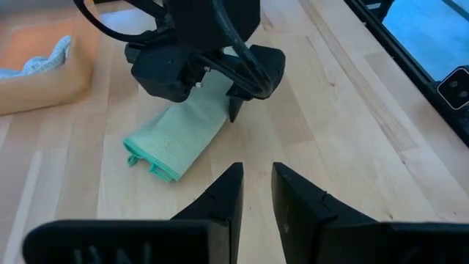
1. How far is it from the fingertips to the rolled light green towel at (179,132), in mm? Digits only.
192
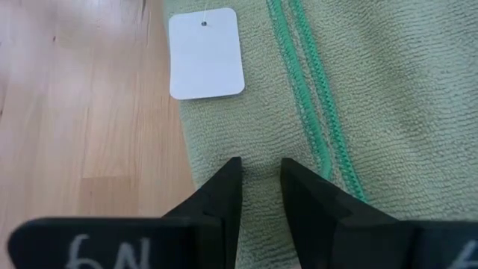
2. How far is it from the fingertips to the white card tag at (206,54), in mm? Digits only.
71
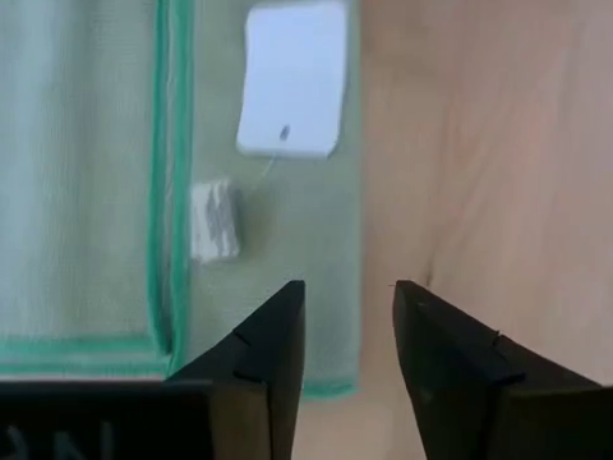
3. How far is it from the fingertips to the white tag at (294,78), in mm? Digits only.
82
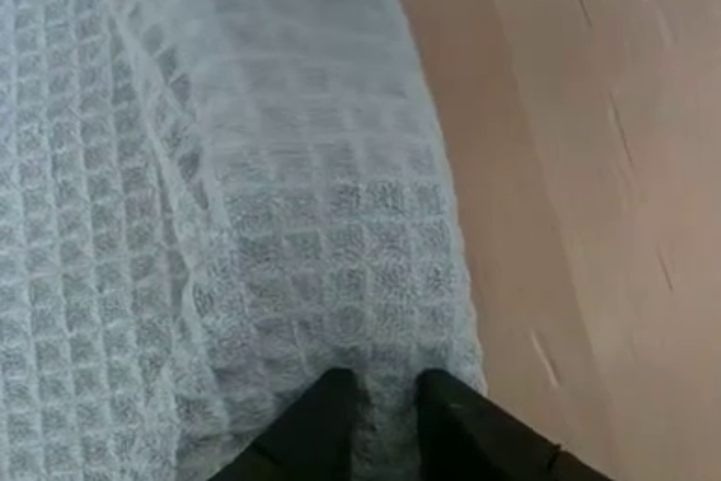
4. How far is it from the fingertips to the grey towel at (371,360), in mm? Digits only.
10
